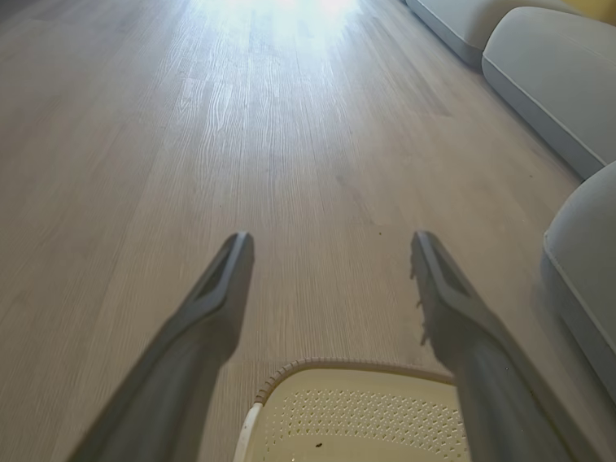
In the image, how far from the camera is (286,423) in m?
0.478

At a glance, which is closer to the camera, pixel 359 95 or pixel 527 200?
pixel 527 200

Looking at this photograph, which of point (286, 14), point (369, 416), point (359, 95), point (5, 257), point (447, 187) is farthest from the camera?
point (286, 14)

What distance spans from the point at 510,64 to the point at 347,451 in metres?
1.465

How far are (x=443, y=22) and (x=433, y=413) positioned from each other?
2008 millimetres

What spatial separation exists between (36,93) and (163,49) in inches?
17.94

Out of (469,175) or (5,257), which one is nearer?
(5,257)

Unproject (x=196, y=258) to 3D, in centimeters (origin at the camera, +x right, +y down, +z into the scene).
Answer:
(-19.3, 4.6, 72.0)

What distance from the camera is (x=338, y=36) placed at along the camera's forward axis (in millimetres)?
1759

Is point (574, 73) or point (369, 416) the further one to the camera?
point (574, 73)

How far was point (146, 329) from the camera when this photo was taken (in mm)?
614

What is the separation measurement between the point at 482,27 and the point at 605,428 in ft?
5.295

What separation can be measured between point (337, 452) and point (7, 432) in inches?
15.25

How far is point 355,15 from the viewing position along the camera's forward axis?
2092 mm

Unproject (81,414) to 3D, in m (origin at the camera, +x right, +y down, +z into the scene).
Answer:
(-0.275, 0.223, 0.524)

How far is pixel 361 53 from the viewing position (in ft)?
5.408

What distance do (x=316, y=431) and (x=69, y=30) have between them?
1453 mm

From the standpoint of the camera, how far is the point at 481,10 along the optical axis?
5.265 ft

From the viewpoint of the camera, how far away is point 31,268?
66.0 cm

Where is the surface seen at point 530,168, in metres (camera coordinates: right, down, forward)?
(0.683, -0.190, 1.156)

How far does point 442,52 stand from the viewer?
1871 millimetres

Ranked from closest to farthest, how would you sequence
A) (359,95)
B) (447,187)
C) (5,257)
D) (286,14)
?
(5,257) < (447,187) < (359,95) < (286,14)

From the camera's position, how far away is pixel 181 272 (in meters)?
0.697
